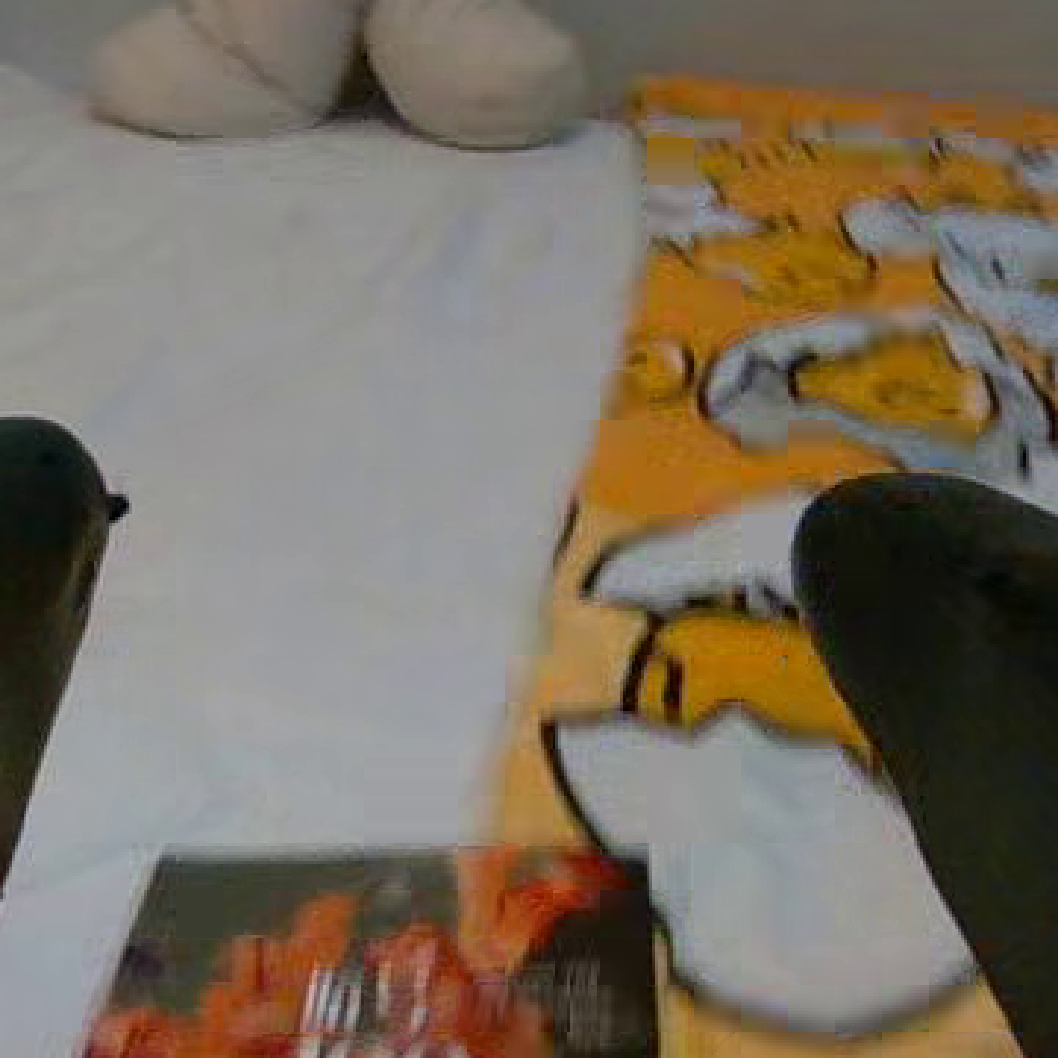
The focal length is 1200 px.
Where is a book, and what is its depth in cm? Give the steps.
Pixel: (471, 985)
Endpoints: (110, 985), (653, 985)
Span in pixels = 653 - 110 = 543 px
Actual span ≈ 13.7 cm
Distance = focal length × actual span / span in pixels = 1200 × 13.7 / 543 = 30.3 cm
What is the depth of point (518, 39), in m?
1.04
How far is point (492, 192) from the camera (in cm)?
94.5
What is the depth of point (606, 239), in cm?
84.6
